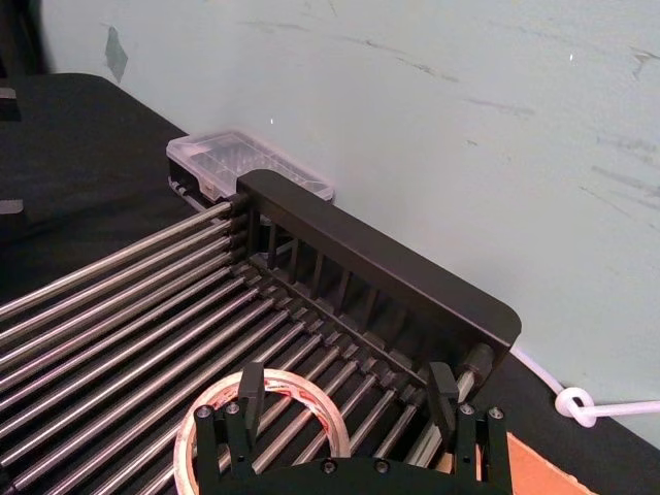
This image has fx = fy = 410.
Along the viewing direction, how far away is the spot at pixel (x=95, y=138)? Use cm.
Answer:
49.4 centimetres
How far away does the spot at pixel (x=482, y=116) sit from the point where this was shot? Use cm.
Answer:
27.2 centimetres
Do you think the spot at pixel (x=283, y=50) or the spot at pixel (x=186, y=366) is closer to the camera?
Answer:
The spot at pixel (x=186, y=366)
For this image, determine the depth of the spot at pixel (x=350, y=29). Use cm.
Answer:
31.8 centimetres
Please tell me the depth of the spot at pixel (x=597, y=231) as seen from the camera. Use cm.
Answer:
25.1 centimetres
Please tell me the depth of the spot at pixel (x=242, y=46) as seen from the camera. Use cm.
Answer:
41.2 centimetres
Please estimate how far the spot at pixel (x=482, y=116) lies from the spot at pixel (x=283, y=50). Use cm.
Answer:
20.4 centimetres
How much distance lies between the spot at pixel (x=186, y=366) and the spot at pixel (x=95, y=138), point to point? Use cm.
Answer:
37.3 centimetres
